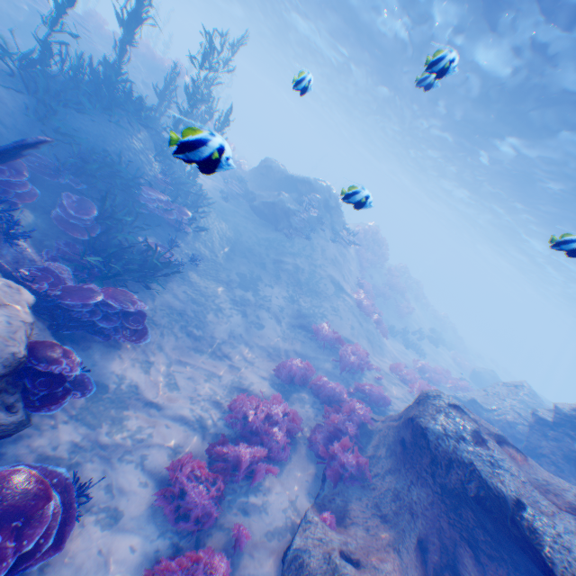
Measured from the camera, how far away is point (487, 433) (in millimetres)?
6535

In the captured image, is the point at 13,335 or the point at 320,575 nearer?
the point at 13,335

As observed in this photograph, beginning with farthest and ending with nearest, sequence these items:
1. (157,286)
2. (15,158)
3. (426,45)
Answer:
(426,45)
(157,286)
(15,158)

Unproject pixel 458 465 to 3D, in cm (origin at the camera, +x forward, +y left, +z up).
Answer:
(587, -347, -362)

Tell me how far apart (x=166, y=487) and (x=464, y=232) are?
55.8 metres

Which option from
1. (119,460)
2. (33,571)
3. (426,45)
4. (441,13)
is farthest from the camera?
(426,45)

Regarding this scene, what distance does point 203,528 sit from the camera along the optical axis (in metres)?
5.43

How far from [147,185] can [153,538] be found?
1101 cm

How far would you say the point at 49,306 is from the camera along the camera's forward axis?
5.81m

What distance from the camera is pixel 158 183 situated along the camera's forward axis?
39.2 ft

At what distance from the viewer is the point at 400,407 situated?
432 inches

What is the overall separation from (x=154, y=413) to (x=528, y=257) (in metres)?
42.6

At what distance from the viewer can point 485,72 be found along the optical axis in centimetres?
1308

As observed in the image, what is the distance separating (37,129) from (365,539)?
13.2 metres

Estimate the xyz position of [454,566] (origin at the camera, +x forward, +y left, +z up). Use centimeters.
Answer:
(568, -327, -549)

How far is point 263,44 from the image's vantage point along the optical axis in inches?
1443

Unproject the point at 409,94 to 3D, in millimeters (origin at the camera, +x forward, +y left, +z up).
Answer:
(20125, -8459, 13553)

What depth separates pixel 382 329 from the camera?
17.5 m

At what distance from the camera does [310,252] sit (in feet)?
53.2

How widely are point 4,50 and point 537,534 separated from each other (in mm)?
15790

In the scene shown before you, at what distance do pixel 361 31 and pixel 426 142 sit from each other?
11758 millimetres

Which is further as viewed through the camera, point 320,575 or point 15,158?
point 15,158

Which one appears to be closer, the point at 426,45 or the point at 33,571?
the point at 33,571
